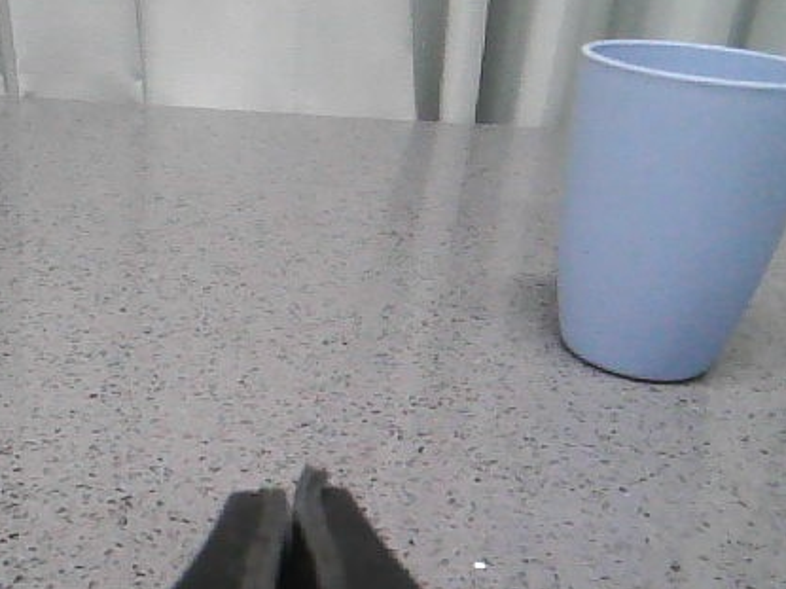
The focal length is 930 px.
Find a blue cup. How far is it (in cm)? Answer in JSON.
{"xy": [696, 139], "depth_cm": 27.5}
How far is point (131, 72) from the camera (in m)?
0.647
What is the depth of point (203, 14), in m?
0.639
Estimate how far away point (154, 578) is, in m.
0.219
